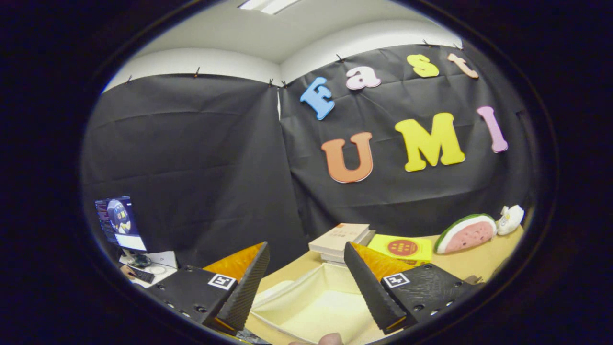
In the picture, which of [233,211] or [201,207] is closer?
[201,207]

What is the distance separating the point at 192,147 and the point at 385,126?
114.4 cm

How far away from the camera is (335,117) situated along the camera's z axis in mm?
964

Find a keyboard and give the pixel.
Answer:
[142,275]

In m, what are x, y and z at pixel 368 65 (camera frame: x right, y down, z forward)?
(0.398, -0.867, 0.742)

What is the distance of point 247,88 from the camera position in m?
0.96

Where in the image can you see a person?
[330,339]

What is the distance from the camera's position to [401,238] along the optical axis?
19.96 inches

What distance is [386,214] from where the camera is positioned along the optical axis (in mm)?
788

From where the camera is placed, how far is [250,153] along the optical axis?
0.98 m

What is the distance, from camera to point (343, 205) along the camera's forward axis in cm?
95.5

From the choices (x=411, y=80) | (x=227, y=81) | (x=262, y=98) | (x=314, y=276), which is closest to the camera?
(x=314, y=276)

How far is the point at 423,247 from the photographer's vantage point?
0.40m

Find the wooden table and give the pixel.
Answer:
[479, 261]

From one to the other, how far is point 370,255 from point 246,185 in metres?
0.96

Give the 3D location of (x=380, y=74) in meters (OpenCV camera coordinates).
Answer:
(0.448, -0.746, 0.717)

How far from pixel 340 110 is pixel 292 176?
0.65m

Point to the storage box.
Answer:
[313,306]

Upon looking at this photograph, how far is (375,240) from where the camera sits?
1.814 feet

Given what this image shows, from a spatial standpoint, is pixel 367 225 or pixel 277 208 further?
pixel 277 208

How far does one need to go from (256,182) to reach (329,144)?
56.3cm
